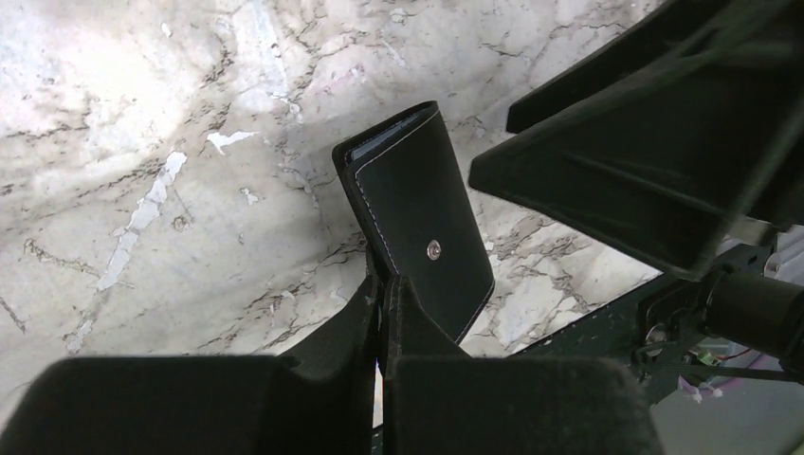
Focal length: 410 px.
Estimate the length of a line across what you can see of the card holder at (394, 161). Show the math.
Real size ≈ 10.8 cm
Edges: (381, 123), (464, 335)
Size in the image = √((464 - 381)² + (335 - 123)²) = 228 px
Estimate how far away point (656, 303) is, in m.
0.333
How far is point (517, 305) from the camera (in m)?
0.271
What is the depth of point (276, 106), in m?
0.178
